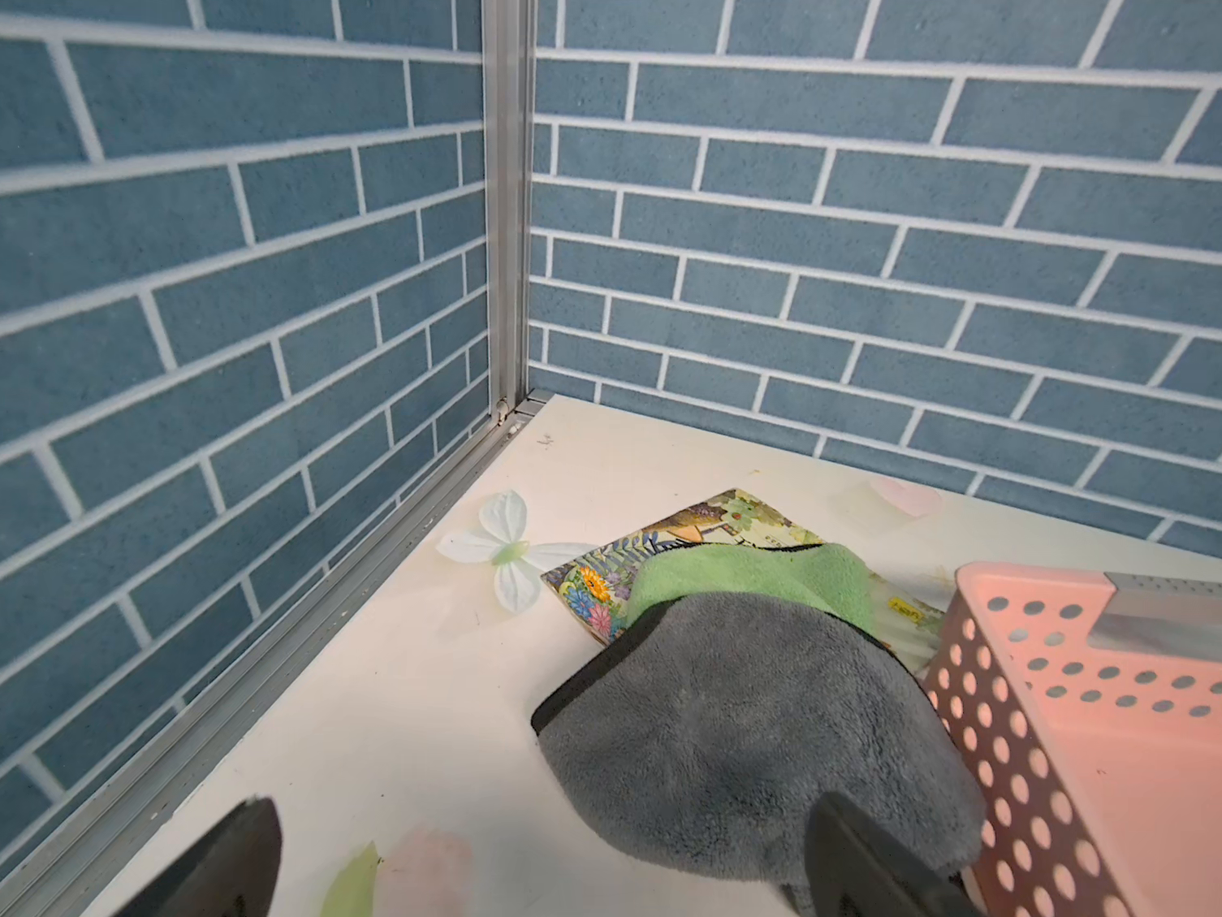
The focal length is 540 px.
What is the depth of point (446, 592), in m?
0.339
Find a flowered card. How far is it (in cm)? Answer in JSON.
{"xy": [705, 522], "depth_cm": 40.0}
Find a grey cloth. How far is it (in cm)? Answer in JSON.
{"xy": [730, 732], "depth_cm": 23.0}
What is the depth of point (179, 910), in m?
0.070
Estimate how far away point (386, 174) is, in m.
0.379
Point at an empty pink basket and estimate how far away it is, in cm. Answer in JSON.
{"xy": [1160, 783], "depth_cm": 25.9}
